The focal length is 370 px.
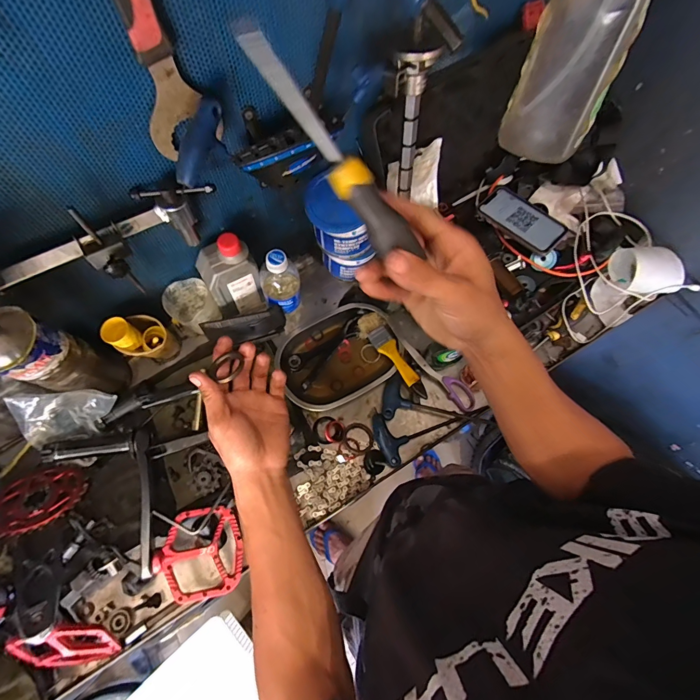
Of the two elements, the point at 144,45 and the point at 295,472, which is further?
the point at 295,472

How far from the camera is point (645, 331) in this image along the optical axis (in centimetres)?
80.5

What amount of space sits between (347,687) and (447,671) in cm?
18.2

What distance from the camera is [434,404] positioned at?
642mm

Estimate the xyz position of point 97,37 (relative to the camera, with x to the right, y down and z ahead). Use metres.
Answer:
(-0.211, -0.261, 0.311)

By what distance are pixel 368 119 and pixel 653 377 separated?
84.5 centimetres

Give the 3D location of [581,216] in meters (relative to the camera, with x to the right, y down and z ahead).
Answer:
(0.424, -0.244, 0.681)

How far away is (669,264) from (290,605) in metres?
0.788

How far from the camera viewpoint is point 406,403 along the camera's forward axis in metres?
0.620

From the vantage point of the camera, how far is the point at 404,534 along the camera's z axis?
45.7cm

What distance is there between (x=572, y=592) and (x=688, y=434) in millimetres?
898

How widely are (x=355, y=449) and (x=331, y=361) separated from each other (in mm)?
158

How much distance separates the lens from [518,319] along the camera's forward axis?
617 mm

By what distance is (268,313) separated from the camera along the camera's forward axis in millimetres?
600

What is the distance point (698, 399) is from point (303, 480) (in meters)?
0.860

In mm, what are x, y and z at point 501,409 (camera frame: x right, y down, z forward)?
(154, 61, 378)

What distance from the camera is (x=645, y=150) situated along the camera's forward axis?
634 mm

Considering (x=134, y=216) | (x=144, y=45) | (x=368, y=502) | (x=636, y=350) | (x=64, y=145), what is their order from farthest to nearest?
(x=368, y=502), (x=636, y=350), (x=134, y=216), (x=64, y=145), (x=144, y=45)

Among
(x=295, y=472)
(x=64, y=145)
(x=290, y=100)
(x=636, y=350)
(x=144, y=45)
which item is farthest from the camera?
(x=636, y=350)

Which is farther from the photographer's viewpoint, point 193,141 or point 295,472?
point 295,472

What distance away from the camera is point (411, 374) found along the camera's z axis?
0.613m

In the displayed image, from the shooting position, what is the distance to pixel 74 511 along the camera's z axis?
548mm

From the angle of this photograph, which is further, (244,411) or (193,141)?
(244,411)
